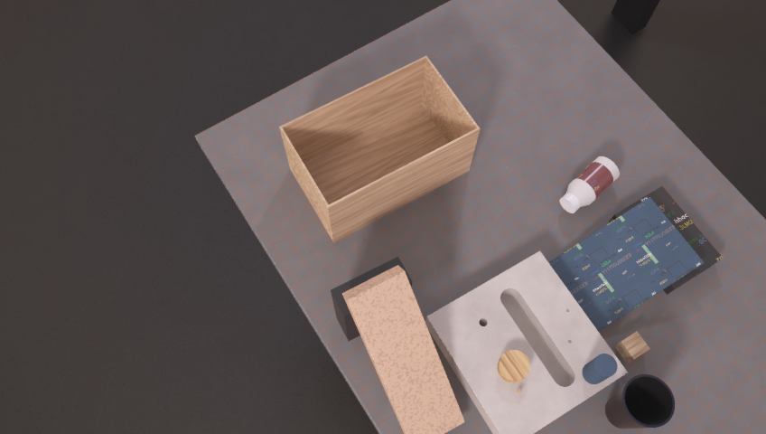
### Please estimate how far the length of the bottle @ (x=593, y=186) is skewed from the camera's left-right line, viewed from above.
43°

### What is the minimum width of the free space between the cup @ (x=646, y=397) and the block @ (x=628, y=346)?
4cm

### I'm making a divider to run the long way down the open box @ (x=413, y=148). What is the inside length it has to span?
24cm

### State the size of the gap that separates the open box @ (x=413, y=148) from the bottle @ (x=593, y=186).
15cm

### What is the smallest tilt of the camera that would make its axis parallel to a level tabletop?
67°

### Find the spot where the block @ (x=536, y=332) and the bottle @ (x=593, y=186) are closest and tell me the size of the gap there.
10cm

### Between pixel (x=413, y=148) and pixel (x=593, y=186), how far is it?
29cm

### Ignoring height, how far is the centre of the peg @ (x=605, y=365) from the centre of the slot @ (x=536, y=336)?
9cm

